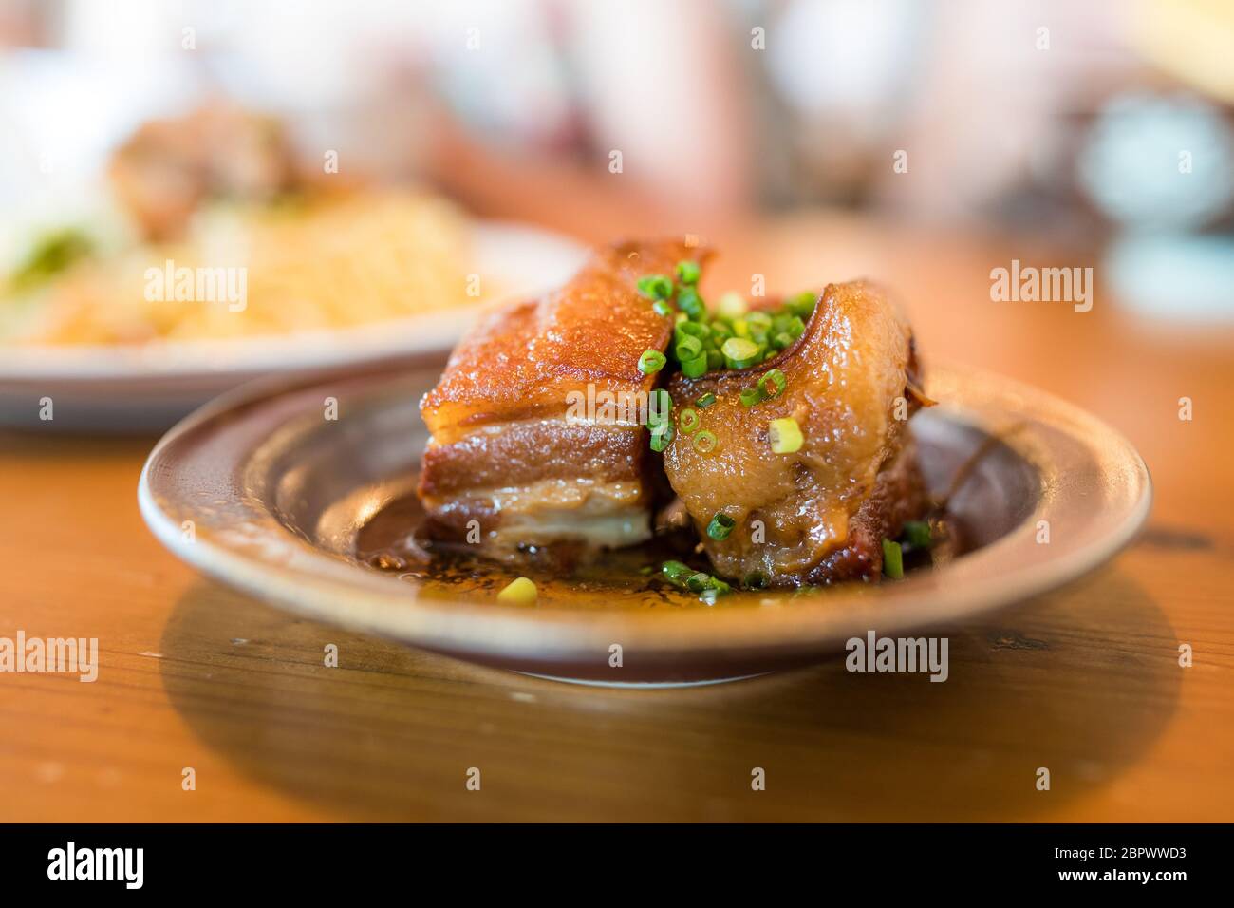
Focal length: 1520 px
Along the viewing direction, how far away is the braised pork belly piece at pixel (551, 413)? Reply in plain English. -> About 25.4 cm.
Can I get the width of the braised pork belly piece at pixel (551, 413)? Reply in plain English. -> Something like 4.1 cm.
